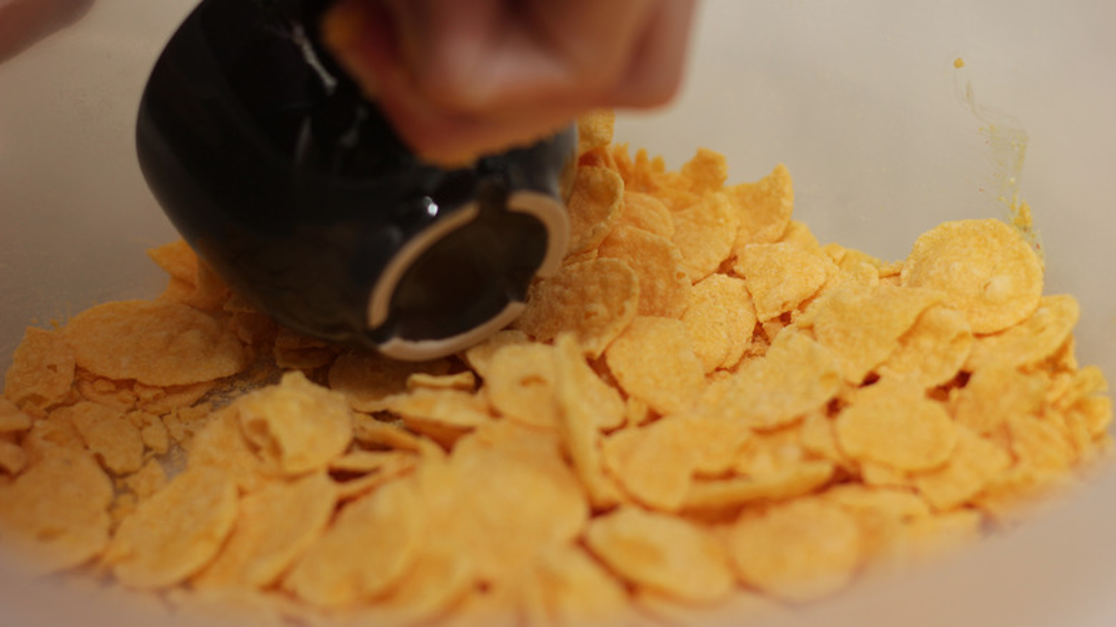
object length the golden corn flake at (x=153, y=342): 3.2 cm.
